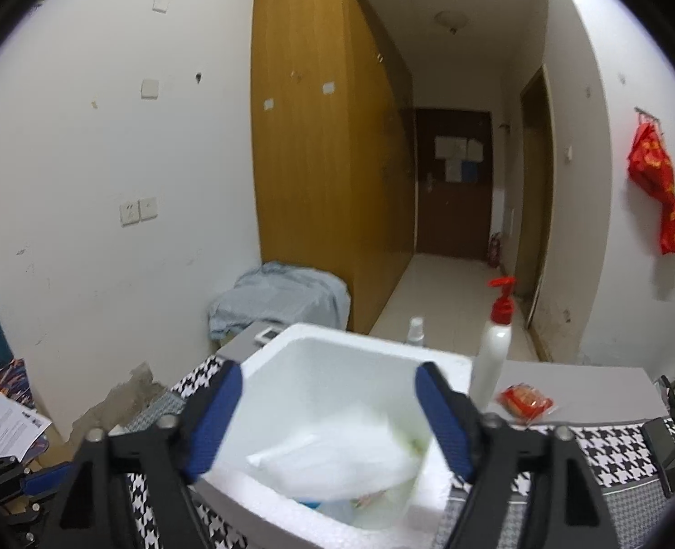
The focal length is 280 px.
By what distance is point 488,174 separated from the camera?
114.79 inches

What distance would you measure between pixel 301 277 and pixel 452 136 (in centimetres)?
284.8

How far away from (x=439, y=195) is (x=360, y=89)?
2334mm

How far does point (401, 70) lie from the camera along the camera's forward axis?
2257mm

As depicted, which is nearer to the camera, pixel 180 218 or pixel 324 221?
pixel 180 218

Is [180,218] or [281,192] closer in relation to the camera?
[180,218]

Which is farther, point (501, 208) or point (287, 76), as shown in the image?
point (501, 208)

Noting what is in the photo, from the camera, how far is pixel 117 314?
76.3cm

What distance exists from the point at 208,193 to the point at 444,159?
2.938m

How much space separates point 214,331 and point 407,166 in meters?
2.456

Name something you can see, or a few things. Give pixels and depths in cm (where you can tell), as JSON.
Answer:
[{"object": "red packet", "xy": [525, 402], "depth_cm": 28.2}, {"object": "white foam box", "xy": [446, 368]}, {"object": "white tissue pack", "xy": [337, 463]}]

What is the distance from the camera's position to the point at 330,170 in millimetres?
1249

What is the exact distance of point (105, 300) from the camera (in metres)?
0.717

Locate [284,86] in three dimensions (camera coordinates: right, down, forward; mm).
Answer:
(-264, -974, 1180)

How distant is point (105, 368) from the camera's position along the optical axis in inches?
27.72

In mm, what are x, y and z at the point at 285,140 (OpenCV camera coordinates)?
(-258, -684, 1280)

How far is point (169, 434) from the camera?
0.190ft

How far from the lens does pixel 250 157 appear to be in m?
1.358
